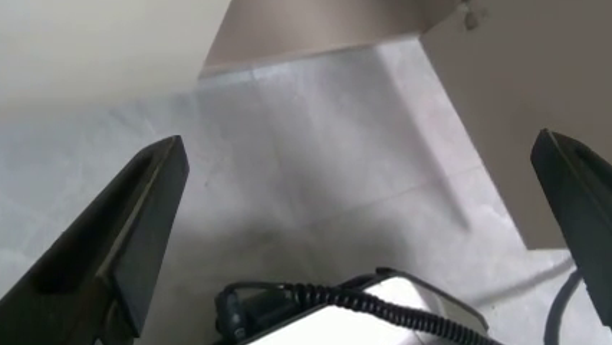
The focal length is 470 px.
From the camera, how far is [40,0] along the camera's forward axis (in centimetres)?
32.3

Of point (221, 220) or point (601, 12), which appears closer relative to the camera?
point (601, 12)

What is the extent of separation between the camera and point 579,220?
0.11 metres

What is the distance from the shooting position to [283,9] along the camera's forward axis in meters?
0.62

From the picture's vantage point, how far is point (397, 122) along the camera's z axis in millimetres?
825

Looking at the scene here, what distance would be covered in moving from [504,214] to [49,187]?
76.1 centimetres

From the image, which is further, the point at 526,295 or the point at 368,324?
the point at 526,295

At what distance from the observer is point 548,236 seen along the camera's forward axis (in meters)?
0.69

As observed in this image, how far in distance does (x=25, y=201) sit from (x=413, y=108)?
2.024ft

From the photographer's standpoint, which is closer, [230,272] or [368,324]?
[368,324]

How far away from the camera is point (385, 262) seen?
77.5 centimetres

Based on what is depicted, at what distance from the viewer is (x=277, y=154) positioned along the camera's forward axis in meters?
0.73

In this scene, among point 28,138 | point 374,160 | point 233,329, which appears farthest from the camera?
point 374,160

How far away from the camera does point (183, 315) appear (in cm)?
64.4

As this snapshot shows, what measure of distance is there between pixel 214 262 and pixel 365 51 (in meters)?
0.45

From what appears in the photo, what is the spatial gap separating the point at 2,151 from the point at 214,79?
292 mm

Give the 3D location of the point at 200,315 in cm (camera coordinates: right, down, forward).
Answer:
(-14.6, 19.7, 65.2)

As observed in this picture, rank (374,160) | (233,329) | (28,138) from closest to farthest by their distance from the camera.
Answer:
(233,329), (28,138), (374,160)

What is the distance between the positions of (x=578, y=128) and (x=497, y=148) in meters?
0.14

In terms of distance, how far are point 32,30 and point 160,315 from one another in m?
0.41

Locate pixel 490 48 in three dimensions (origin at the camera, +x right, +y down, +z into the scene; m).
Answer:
(0.254, -0.172, 0.630)

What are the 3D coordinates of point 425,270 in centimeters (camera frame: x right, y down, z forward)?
(20.7, 16.9, 79.9)

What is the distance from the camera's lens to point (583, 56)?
0.53m
